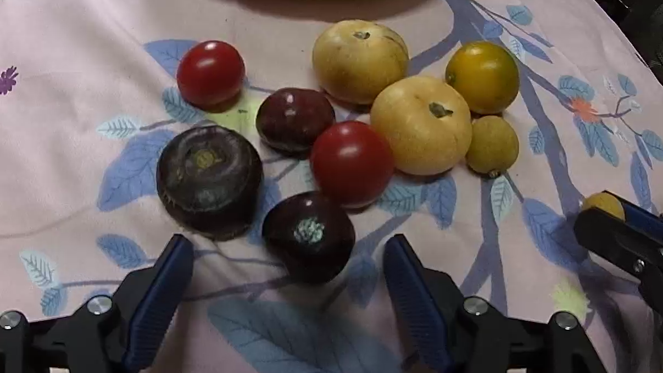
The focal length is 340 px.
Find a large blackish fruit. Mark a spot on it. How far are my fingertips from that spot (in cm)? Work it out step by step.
Where the fingertips would meet: pixel (287, 238), depth ≈ 13.1 cm
Large blackish fruit: pixel (210, 172), depth ≈ 11.7 cm
Ahead = object depth − fingertip depth = 11.7 − 13.1 = -1.4 cm
Right of the fingertips ≈ -2.7 cm
Down from the fingertips ≈ -2.7 cm
Straight-line distance = √(ahead² + right² + down²) = √((-1.4)² + (-2.7)² + (-2.7)²) = 4.1 cm
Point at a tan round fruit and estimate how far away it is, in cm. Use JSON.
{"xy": [424, 120], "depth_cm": 12.3}
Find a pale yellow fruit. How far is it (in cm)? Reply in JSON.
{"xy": [360, 58], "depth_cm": 14.0}
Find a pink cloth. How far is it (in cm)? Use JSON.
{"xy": [18, 125], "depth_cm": 14.8}
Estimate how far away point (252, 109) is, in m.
0.16
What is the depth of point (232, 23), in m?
0.19
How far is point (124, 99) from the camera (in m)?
0.16
